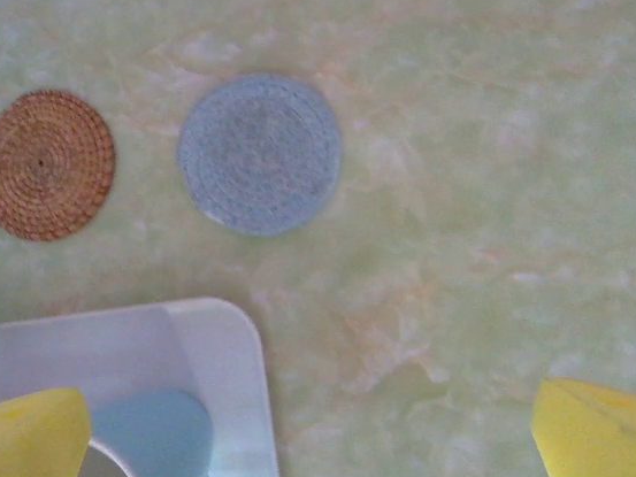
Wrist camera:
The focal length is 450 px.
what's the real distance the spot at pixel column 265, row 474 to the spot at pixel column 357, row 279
The distance separating the spot at pixel column 265, row 474 and the spot at pixel column 357, row 279 is roughly 13.4 cm.
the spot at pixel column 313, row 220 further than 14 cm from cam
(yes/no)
yes
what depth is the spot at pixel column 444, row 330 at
The distance from the camera to the spot at pixel column 444, row 330 is 27.4 cm.
